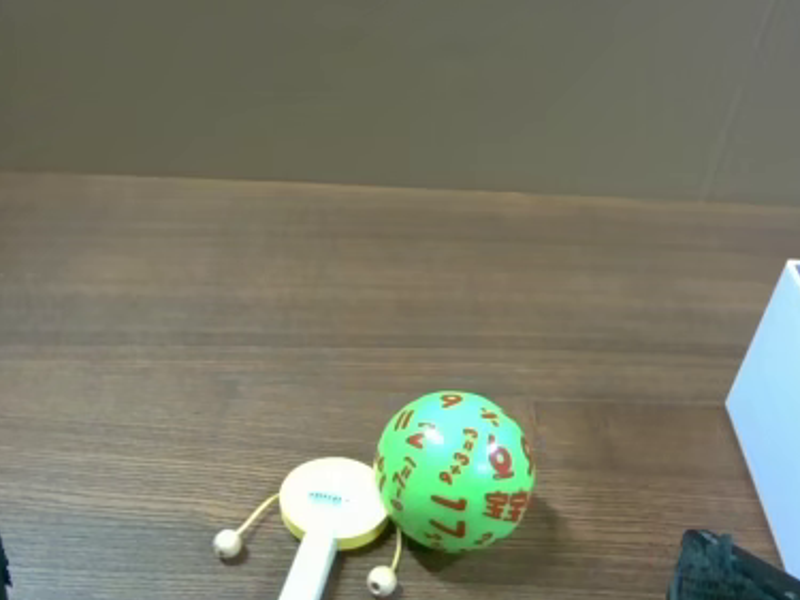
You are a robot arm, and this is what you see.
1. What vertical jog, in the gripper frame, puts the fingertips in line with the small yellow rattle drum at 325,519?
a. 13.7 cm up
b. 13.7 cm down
b.
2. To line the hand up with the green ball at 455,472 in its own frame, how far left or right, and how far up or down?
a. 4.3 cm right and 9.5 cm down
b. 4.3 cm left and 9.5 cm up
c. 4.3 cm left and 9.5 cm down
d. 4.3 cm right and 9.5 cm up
a.
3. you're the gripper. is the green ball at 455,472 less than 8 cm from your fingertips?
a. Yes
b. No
b.
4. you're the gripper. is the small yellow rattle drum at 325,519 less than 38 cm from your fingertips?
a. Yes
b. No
a.
